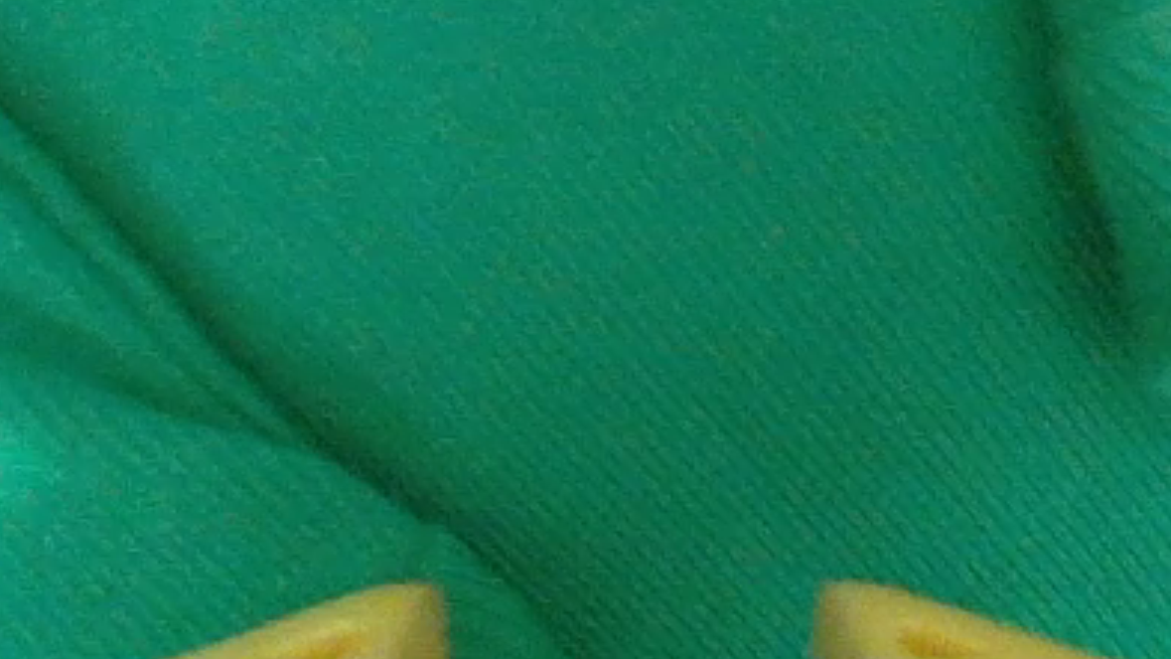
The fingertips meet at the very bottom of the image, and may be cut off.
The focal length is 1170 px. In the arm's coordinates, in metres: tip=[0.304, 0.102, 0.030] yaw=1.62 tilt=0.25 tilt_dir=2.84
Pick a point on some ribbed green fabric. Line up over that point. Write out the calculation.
Ribbed green fabric: pixel (627, 67)
Going straight down, the gripper lands at: (613, 559)
Offset right in the image: about 0.001 m
Offset up in the image: about 0.045 m
Image right, in the arm's axes = (cos(yaw), sin(yaw)) = (cos(1.62), sin(1.62)) = (-0.049, 0.999)
Image up, in the arm's axes = (-sin(yaw), cos(yaw)) = (-0.999, -0.049)
Move = offset right * image right + offset up * image up = 0.001 * (-0.049, 0.999) + 0.045 * (-0.999, -0.049) = (-0.045, -0.001) m
Target = tip + move = (0.304, 0.102) + (-0.045, -0.001) = (0.259, 0.101) m
Distance to move = sqrt((-0.045)^2 + (-0.001)^2) = 0.045 m
Already lined up (within 0.02 m)? 0.045 >= 0.02, so no
